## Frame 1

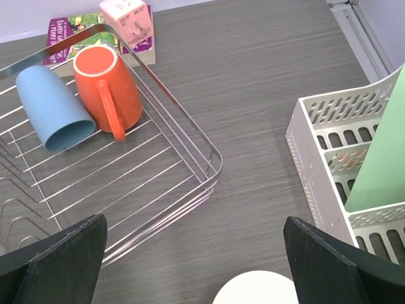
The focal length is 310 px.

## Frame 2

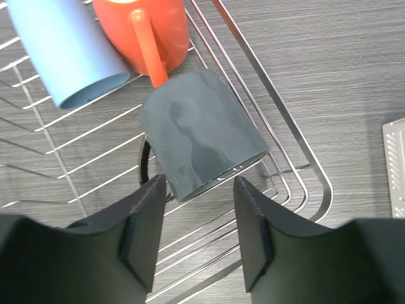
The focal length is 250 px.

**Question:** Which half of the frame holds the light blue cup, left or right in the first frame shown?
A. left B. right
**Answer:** A. left

